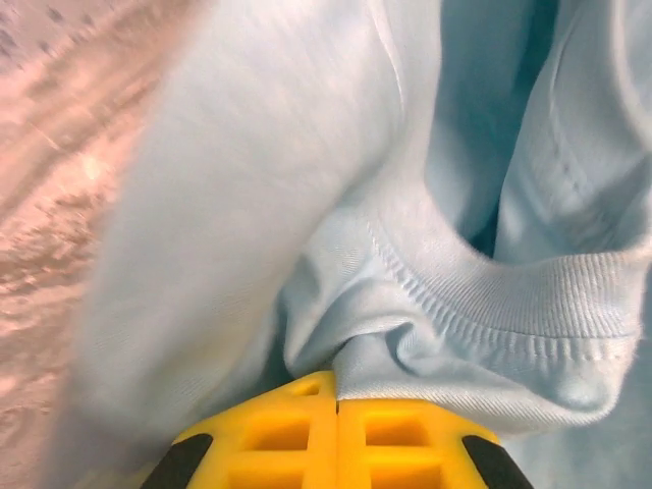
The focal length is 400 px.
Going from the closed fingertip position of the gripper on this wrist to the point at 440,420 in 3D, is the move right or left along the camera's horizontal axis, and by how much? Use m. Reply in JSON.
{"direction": "right", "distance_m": 0.018}

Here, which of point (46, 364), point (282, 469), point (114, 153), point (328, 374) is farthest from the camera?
point (114, 153)

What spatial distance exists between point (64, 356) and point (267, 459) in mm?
244

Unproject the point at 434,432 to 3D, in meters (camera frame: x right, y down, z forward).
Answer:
(0.017, 0.031, 0.065)

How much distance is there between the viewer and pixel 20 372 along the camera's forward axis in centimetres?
24.1

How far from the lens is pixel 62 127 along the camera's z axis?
0.342 m

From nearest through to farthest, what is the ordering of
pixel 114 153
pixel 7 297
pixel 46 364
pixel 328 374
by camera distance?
pixel 328 374 → pixel 46 364 → pixel 7 297 → pixel 114 153

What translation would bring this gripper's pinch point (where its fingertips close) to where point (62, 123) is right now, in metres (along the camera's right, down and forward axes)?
(-0.235, -0.141, 0.252)

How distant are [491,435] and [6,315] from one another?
1.018 ft

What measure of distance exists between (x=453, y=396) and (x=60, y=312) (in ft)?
0.886

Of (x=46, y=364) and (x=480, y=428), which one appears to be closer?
(x=480, y=428)

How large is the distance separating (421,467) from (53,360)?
0.863 ft

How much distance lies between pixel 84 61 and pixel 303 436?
1.464 ft

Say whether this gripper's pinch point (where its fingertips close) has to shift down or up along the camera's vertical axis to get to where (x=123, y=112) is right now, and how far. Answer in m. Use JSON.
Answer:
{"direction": "up", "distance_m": 0.150}

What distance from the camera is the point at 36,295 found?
26.5cm

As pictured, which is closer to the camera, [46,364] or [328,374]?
[328,374]

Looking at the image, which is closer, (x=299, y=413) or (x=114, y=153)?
(x=299, y=413)

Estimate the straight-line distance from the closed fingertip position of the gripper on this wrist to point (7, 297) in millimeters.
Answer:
280

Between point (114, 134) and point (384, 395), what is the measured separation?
1.119 ft

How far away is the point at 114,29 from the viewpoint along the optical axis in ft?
1.336

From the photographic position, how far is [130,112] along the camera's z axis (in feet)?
1.126

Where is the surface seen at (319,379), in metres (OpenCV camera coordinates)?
(-0.002, 0.029, 0.085)

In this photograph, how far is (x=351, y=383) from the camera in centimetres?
8.1

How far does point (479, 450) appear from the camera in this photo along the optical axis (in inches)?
2.34

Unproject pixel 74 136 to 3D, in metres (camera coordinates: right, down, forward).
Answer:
(-0.218, -0.093, 0.336)

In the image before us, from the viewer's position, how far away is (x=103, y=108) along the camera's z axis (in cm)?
34.9

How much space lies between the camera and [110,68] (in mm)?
376
